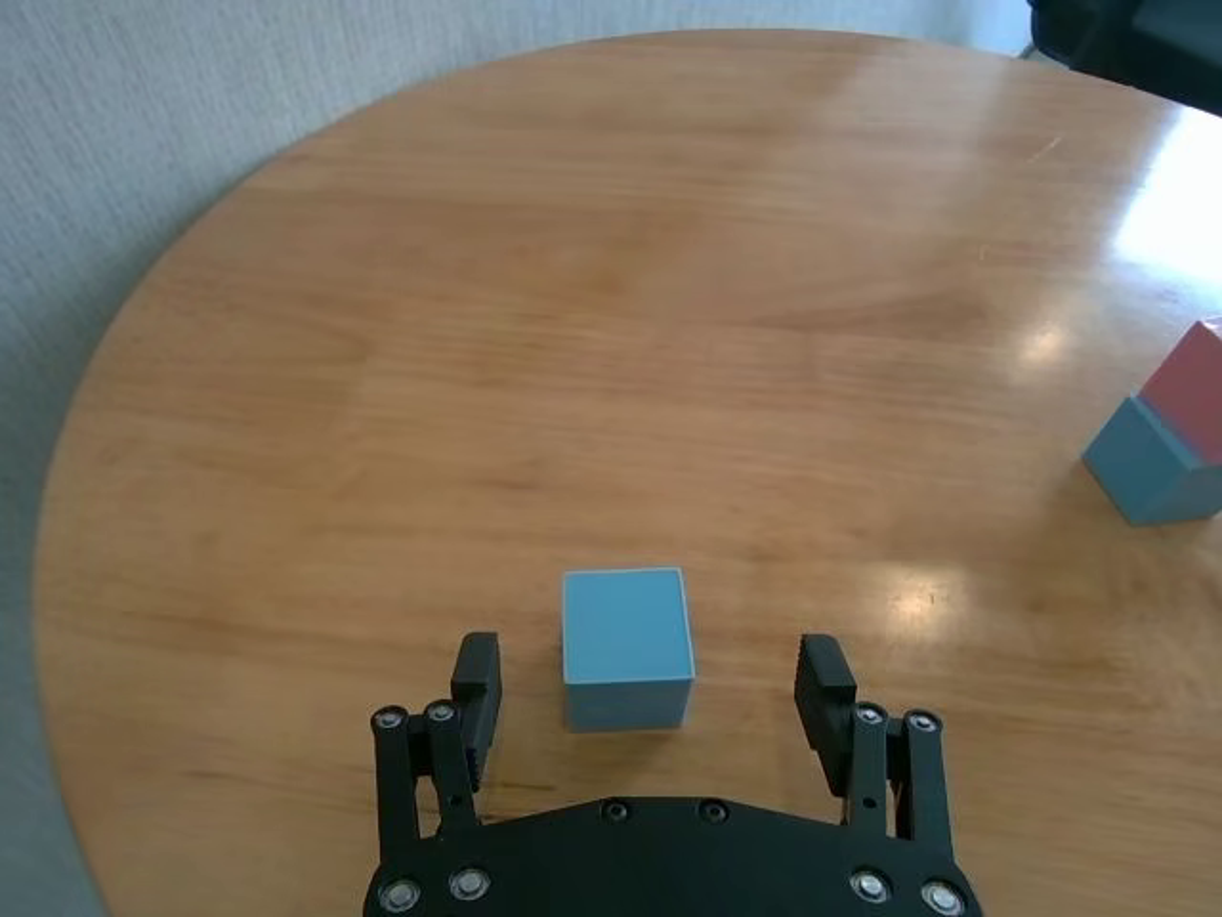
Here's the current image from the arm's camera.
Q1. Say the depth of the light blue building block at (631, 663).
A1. 6.8 inches

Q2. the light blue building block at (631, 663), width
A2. 1.2 inches

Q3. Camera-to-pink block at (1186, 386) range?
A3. 8.4 inches

